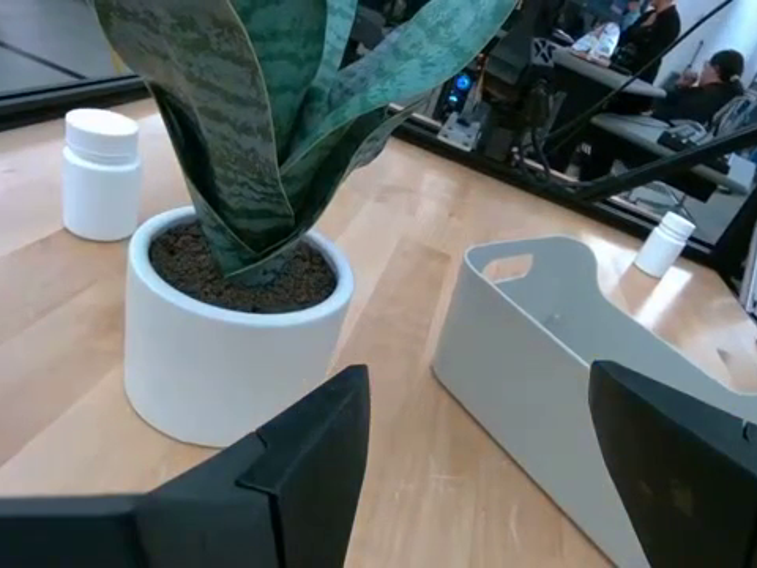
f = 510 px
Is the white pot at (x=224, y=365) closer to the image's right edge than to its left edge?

no

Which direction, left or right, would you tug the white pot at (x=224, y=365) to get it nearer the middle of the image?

right

